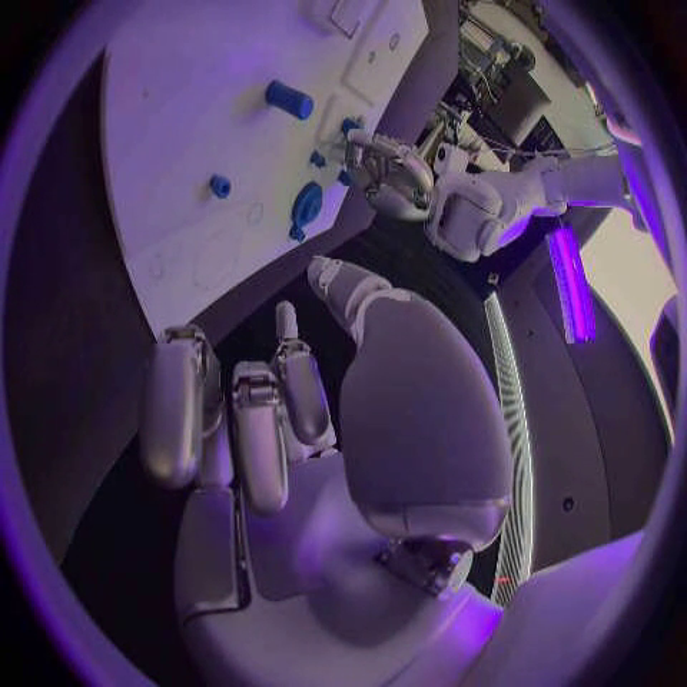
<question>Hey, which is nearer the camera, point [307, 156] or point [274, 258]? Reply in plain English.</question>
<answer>Point [307, 156] is closest.</answer>
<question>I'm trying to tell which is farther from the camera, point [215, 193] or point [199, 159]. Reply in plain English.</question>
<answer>Point [215, 193] sits farther back.</answer>
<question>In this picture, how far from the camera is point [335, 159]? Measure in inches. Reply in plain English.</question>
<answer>Depth: 9.8 inches.</answer>
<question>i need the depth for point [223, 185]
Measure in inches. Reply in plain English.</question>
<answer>Roughly 4.3 inches.</answer>
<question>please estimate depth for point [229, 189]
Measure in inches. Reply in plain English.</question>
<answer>Depth: 4.5 inches.</answer>
